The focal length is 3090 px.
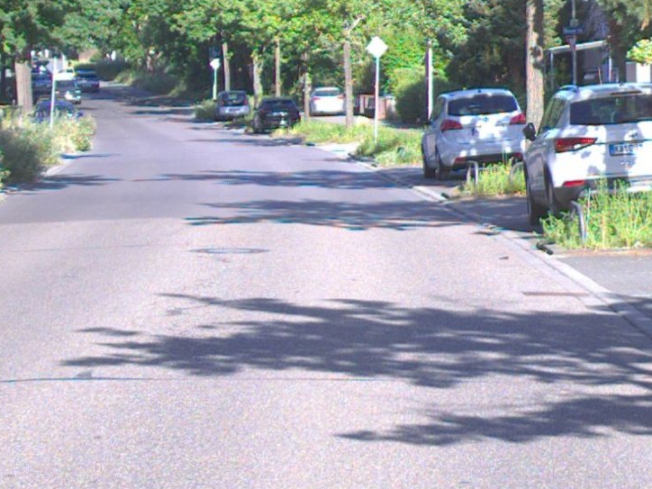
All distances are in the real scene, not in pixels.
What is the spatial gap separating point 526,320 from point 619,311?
82 centimetres

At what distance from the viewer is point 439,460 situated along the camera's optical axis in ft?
42.3

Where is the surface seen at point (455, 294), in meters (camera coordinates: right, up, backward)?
(0.98, -0.37, -23.39)

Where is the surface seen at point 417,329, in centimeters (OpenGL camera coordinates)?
(60, -55, -2016)

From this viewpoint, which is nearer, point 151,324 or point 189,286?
point 151,324

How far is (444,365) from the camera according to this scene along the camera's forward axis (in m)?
17.4

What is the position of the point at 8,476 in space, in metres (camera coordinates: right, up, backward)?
(-1.25, -0.91, -12.26)

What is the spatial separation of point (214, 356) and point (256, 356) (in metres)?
0.25

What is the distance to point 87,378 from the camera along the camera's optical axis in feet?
54.4

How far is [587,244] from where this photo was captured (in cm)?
2956

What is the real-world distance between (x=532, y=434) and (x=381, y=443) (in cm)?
88

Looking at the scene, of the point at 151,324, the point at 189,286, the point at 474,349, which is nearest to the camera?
the point at 474,349

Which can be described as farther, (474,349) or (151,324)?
(151,324)

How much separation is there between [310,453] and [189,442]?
2.01ft

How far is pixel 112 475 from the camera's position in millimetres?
12449

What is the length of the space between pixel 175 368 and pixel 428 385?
1681mm

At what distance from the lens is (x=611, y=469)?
12.6 m

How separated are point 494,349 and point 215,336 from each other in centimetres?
194

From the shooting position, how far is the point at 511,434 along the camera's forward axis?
1397 centimetres

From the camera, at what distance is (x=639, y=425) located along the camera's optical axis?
47.4 ft

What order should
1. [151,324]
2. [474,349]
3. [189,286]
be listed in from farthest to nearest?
[189,286]
[151,324]
[474,349]

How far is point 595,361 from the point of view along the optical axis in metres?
17.6
